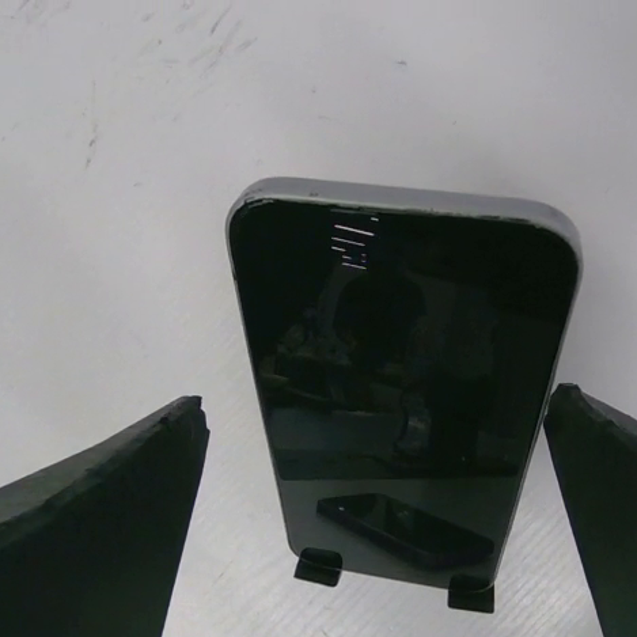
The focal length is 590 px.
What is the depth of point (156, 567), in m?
0.117
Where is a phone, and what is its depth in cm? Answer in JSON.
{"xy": [429, 542], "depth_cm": 18.1}
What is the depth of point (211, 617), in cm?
27.1
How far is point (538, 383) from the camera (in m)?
0.130
